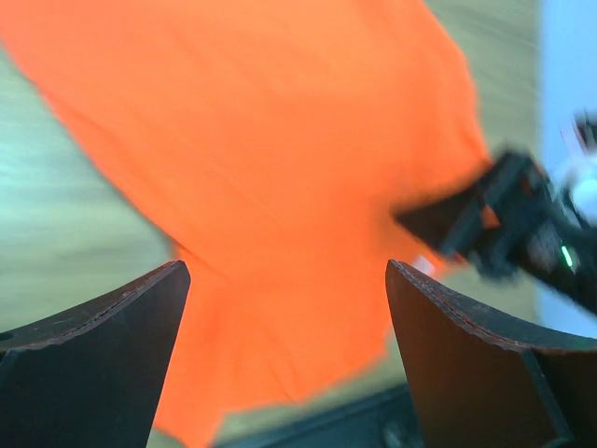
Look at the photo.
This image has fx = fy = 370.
1. how much further back is the spot at pixel x=453, y=222 compared to the spot at pixel x=27, y=189
A) 3.9 centimeters B) 6.5 centimeters
B
2. Estimate the camera's range to the spot at pixel x=90, y=148.
A) 26.4 centimeters B) 51.9 centimeters
A
3. Say how far the spot at pixel x=284, y=296 is from the spot at pixel x=453, y=222.
A) 9.9 centimeters B) 16.8 centimeters C) 5.8 centimeters D) 3.4 centimeters
B
4. depth of the spot at pixel x=286, y=122
A) 66.5 centimeters B) 34.4 centimeters
B
5. How far is the spot at pixel x=183, y=326 from me, looking through this camera?
A) 52.6 centimeters B) 91.2 centimeters C) 30.3 centimeters D) 17.5 centimeters
C
